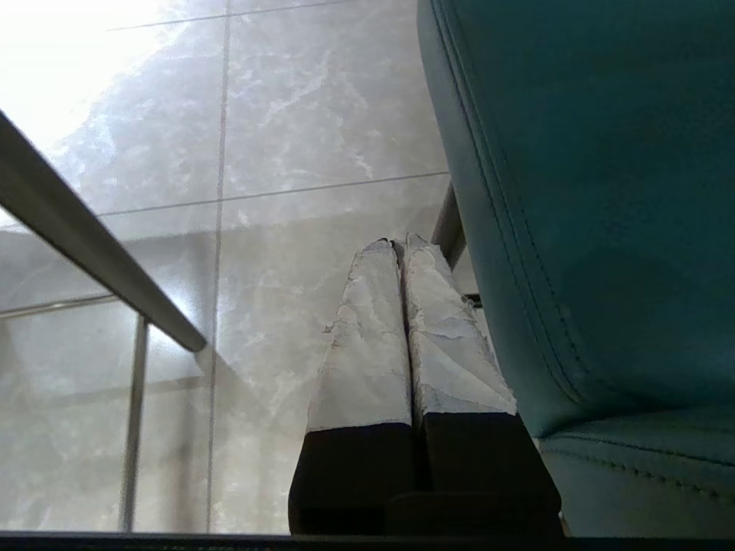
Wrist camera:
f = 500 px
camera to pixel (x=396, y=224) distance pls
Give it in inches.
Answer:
Its depth is about 34.9in.
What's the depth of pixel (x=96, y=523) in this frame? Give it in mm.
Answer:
Approximately 665mm.
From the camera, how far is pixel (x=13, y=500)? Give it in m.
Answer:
0.675m or so.
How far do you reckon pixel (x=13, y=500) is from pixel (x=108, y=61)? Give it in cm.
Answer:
My estimate is 97.1cm.
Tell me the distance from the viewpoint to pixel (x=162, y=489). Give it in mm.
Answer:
The depth is 680mm.
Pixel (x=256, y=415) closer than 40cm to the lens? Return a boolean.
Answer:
false
